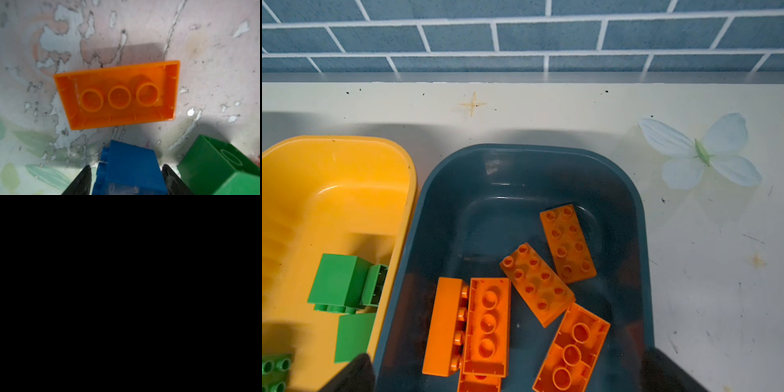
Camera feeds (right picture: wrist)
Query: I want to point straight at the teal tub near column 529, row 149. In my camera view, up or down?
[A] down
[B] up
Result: B
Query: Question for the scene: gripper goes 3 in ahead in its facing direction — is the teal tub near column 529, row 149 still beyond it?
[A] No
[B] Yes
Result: B
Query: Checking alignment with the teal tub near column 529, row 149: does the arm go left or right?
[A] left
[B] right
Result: B
